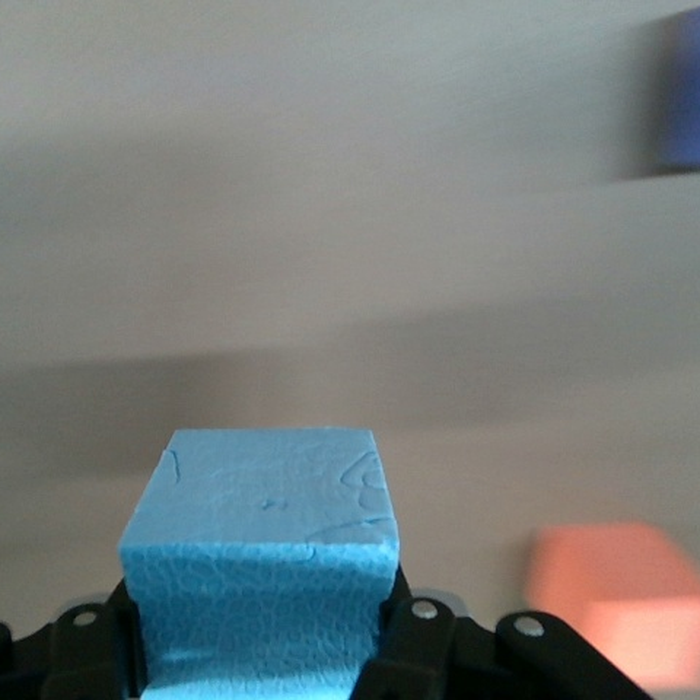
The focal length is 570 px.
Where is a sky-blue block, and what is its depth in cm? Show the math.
Pixel: (260, 547)
Endpoints: (123, 564), (397, 562)
Span in the image = √((397 - 123)² + (564 - 562)²) = 274 px
Real span ≈ 5.8 cm
Distance from the camera = focal length · real span / span in the image = 570 · 5.8 / 274 = 12.1 cm
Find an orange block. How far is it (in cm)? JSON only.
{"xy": [619, 582], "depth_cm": 30.0}
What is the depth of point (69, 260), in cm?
25.0
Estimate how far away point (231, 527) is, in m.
0.12
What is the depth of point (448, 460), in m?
0.31
